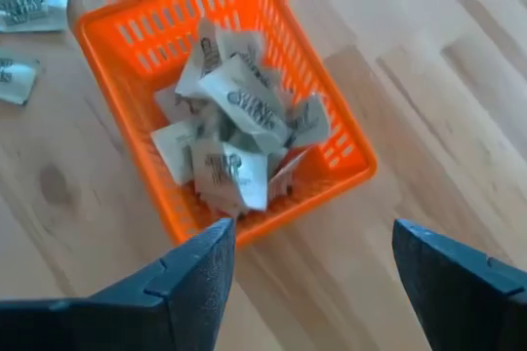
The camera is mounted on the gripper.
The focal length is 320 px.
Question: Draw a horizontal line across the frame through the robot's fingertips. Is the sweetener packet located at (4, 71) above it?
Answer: Yes.

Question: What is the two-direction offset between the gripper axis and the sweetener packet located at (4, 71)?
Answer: Left by 211 mm; up by 47 mm.

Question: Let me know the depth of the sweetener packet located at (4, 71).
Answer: 222 mm.

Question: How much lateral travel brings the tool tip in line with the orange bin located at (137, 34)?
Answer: Left by 103 mm.

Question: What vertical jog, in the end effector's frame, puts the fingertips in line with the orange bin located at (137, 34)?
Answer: Up by 70 mm.

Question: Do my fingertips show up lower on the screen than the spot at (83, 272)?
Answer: No.

